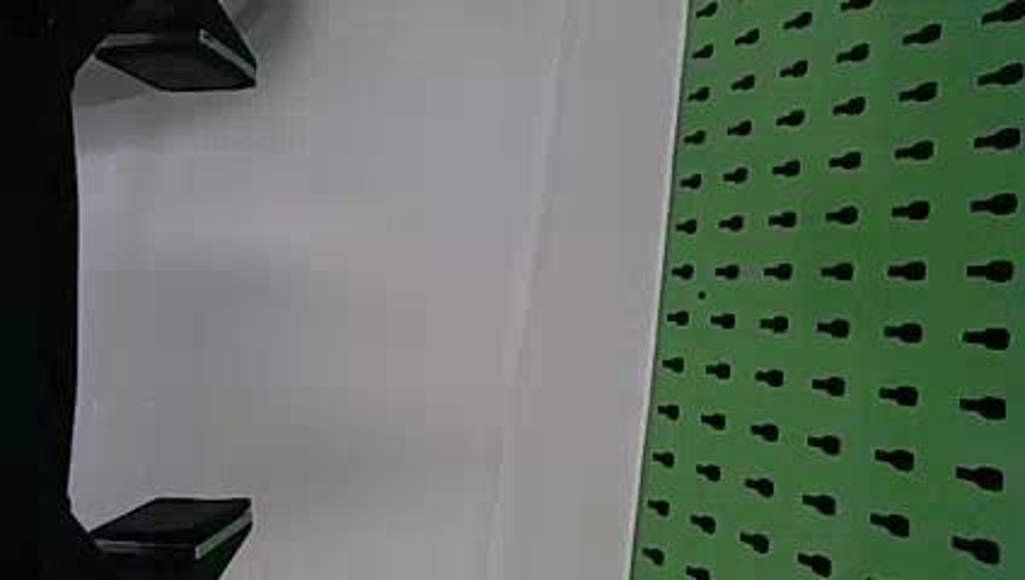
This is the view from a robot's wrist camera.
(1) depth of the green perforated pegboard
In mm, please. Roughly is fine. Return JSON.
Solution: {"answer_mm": 433}
